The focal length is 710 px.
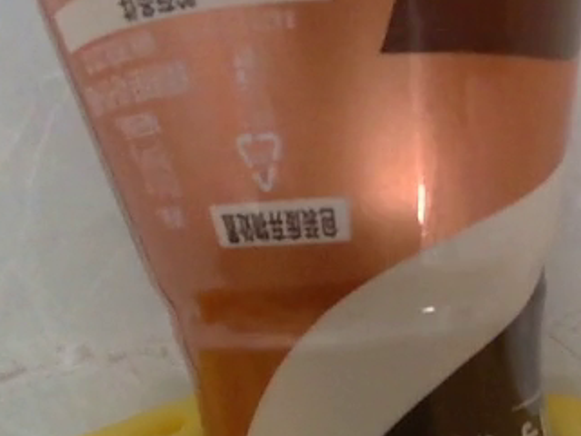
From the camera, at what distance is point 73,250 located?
4.01 inches

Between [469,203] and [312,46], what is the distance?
0.017 metres

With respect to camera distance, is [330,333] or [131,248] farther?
[131,248]

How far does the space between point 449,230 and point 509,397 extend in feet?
0.058

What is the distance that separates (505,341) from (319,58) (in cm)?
2.9

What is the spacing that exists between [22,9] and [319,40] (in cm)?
6.9

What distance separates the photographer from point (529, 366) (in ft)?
0.209

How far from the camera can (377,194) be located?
54 mm

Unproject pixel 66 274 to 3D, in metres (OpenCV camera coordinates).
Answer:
(-0.030, 0.007, 0.102)

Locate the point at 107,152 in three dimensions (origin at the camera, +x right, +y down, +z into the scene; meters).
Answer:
(-0.016, -0.006, 0.065)

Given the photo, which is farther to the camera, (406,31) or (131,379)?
(131,379)

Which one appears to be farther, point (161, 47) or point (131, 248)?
point (131, 248)

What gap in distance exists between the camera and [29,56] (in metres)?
0.104

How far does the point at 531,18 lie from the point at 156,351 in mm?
68

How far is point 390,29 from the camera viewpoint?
5.1 cm

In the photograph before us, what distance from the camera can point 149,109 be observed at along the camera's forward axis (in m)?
0.058

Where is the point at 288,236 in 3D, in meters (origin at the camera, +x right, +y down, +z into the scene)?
(0.000, 0.001, 0.056)

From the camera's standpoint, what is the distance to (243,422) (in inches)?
2.52

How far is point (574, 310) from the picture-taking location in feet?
0.303

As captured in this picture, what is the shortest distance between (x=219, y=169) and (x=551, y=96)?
2.8 cm

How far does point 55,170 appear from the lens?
103 millimetres
